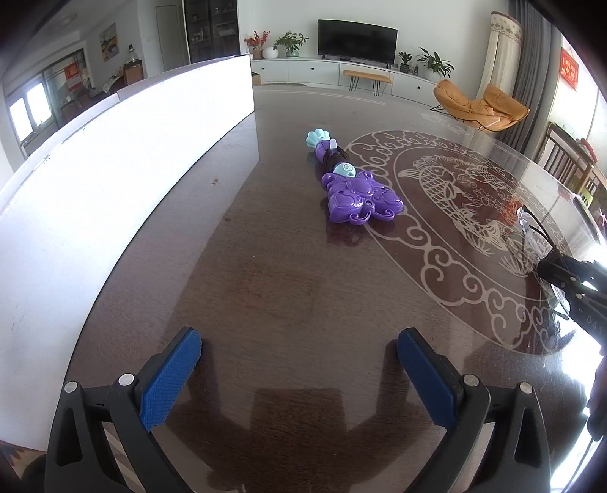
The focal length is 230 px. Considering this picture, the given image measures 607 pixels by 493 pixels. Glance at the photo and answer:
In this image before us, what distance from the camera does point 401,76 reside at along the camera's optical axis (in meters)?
2.191

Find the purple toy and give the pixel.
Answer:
(355, 189)

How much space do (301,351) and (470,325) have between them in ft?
0.413

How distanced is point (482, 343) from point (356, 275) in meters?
0.113

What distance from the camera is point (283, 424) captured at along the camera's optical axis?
0.346 feet

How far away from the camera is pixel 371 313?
0.476 feet

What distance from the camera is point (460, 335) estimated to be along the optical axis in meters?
0.134

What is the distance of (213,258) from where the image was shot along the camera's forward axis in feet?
0.554

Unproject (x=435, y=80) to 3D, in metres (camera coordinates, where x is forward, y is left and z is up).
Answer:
(2.079, -1.835, 2.411)

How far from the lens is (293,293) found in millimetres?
153

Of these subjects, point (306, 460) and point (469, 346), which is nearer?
point (306, 460)

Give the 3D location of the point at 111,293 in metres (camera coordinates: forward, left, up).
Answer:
(0.150, 0.156, -0.028)

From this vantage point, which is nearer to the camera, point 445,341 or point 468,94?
point 445,341

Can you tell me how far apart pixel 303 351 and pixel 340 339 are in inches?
0.91

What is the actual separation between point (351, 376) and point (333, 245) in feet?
0.312

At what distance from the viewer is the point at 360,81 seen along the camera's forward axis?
2.399 metres

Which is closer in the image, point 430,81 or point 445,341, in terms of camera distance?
point 445,341

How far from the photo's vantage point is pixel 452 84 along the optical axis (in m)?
1.595

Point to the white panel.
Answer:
(114, 181)
